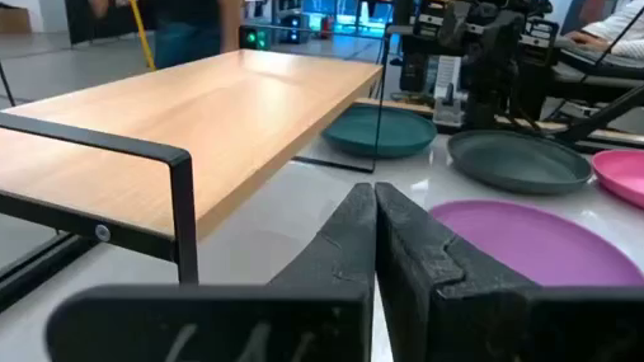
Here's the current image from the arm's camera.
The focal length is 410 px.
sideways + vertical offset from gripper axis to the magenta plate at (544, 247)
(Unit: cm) 19.3 right and 18.1 down
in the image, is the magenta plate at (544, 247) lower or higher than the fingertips lower
